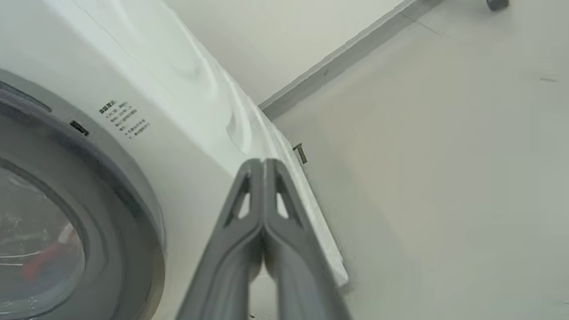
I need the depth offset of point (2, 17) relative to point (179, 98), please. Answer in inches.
-5.2 inches

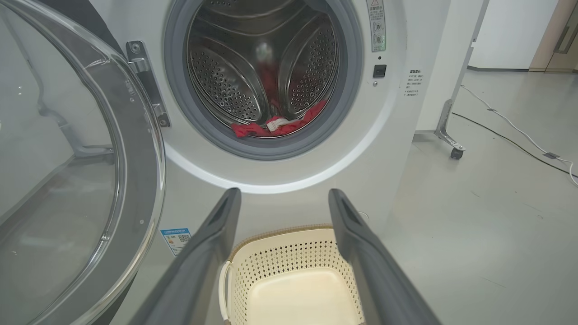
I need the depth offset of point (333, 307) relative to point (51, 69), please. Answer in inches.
11.1 inches

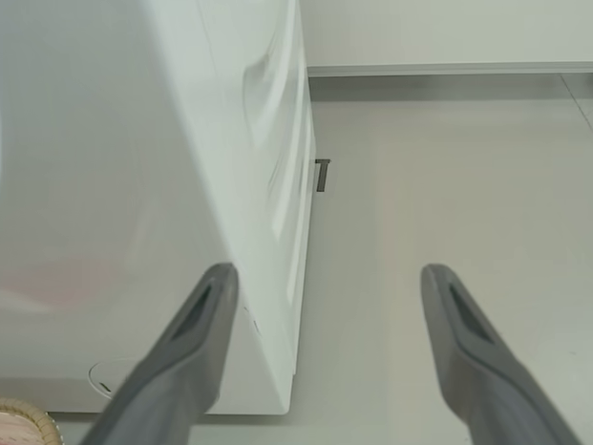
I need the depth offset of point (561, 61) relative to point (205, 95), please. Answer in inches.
20.1 inches

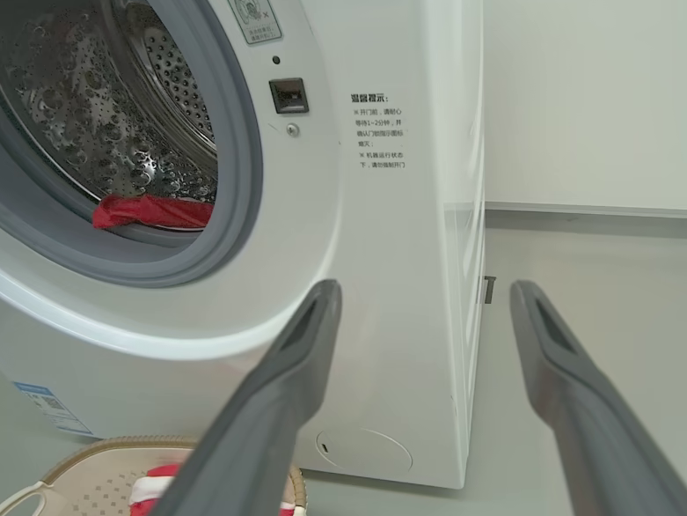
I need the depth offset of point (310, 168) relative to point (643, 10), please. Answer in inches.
-11.0 inches

